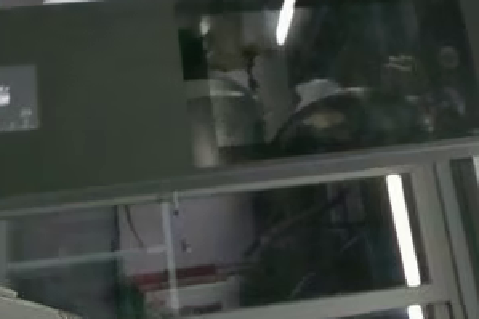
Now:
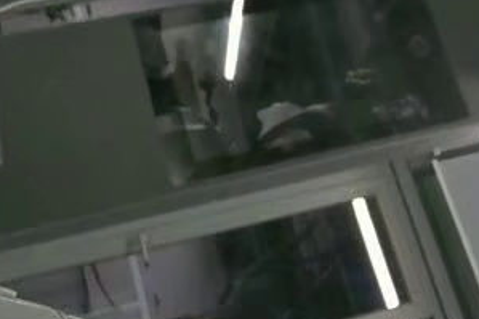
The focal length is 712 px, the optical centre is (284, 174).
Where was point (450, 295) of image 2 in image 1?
[471, 281]
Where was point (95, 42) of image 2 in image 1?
[135, 22]
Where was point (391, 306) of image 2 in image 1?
[411, 285]
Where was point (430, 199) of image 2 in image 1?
[464, 185]
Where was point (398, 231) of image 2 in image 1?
[427, 211]
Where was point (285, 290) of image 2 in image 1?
[309, 255]
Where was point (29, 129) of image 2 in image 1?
[68, 97]
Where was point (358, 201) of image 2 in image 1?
[392, 177]
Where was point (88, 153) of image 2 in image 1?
[120, 126]
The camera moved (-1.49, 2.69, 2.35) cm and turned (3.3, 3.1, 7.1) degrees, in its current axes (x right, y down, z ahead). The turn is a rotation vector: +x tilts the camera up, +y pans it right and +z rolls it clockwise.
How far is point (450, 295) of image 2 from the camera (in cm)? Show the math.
Match in image 1: (471, 281)
Lens distortion: small
Without the rotation = (471, 281) rotated by (-3.3, -3.1, -7.1) degrees = (446, 300)
Disparity in y = 300 - 295 = 5 px, too small to triangulate
Depth by eye ≈ 320.1 cm
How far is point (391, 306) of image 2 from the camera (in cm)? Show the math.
Match in image 1: (411, 285)
Lens distortion: small
Without the rotation = (411, 285) rotated by (-3.3, -3.1, -7.1) degrees = (388, 312)
Disparity in y = 312 - 306 = 6 px, too small to triangulate
Depth by eye ≈ 319.8 cm
